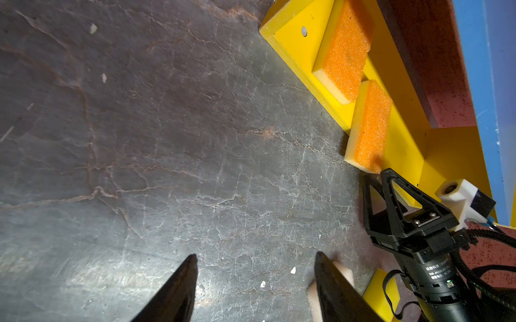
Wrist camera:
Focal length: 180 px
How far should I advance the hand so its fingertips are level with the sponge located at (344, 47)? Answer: 19 cm
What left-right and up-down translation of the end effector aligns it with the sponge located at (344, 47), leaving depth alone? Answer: Right 11 cm, then up 10 cm
